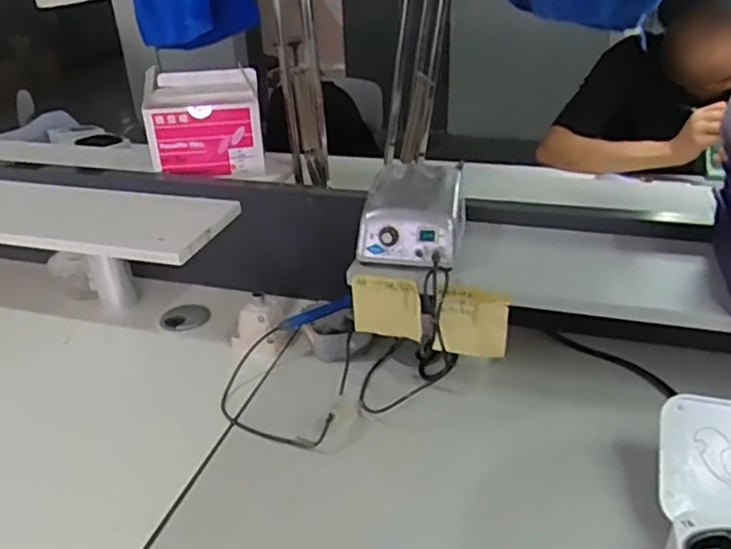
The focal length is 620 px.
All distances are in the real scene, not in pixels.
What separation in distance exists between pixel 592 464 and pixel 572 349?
0.182 metres

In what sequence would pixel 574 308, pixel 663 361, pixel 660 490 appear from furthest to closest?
pixel 663 361 > pixel 574 308 > pixel 660 490

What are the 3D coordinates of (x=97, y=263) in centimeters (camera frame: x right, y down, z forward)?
(-37.0, -1.5, 86.0)

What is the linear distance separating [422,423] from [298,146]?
49.6 centimetres

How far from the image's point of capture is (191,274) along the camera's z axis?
0.936m

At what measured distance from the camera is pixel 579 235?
29.01 inches

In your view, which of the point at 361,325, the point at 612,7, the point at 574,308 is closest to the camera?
the point at 574,308

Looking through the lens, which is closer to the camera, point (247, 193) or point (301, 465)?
point (301, 465)

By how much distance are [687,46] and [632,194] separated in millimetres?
844

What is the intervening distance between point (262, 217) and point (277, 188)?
0.170ft

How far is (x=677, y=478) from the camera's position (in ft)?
1.712

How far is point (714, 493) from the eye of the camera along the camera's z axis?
1.682ft

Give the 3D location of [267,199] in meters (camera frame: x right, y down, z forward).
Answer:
(-0.130, -0.099, 0.828)

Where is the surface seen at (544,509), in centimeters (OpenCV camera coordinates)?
(16.5, 21.7, 57.4)

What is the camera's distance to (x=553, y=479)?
23.67 inches

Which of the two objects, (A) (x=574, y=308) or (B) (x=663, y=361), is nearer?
(A) (x=574, y=308)

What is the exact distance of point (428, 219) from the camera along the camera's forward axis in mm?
641

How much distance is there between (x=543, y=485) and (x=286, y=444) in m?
0.251

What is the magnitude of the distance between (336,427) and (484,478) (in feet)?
0.510

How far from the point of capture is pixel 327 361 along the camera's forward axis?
29.29 inches

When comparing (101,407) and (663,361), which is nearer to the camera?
(101,407)

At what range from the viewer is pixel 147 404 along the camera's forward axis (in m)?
0.720

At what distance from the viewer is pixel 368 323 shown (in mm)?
679
